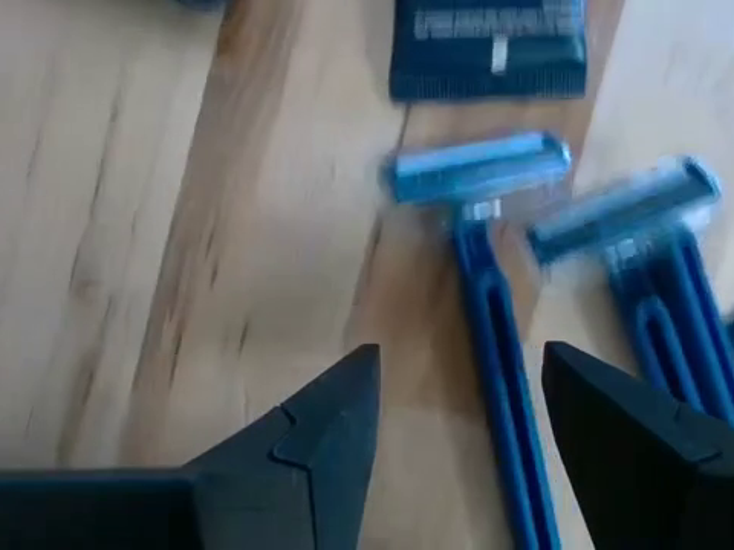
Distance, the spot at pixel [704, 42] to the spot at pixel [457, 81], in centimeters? 6.3 cm.
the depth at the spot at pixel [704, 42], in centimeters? 11.1 cm.
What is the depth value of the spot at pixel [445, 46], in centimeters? 10.5 cm.
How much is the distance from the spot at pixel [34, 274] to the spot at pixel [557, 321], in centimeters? 11.9 cm.
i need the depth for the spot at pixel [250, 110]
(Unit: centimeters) 11.3 cm.
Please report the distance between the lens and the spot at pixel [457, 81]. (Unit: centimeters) 10.8 cm.
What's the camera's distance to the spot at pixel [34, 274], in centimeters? 11.6 cm.
